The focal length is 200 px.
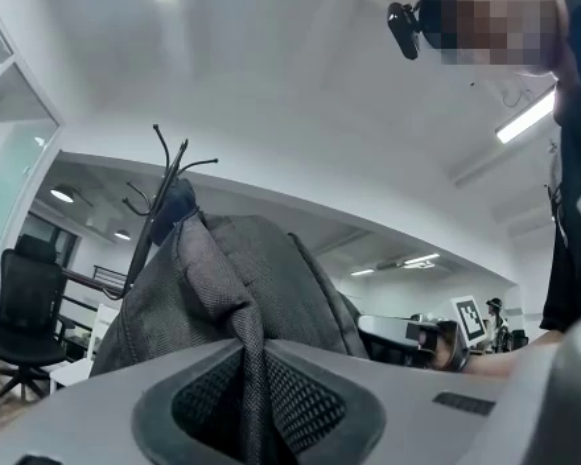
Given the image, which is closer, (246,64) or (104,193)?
(246,64)

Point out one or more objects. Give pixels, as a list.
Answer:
- bag (259, 433)

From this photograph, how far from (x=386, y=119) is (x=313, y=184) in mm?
1655

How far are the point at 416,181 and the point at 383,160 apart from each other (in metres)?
0.591

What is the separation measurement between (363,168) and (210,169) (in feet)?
5.500

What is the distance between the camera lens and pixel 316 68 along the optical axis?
6.654ft

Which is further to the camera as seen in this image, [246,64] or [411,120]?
[411,120]

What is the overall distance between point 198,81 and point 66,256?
24.147 ft

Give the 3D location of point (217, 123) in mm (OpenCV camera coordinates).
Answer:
(-731, -1165, 1862)

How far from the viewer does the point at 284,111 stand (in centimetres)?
215.6

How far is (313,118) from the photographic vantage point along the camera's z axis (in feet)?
7.411

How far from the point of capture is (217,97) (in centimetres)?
195.5

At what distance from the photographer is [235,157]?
1.781m

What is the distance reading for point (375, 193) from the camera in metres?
2.200

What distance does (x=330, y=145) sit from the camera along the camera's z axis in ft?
7.200

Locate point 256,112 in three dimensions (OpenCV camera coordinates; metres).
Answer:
(-0.335, -1.346, 2.036)

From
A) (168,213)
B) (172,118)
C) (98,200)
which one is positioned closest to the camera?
(168,213)

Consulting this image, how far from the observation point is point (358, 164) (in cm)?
224.6
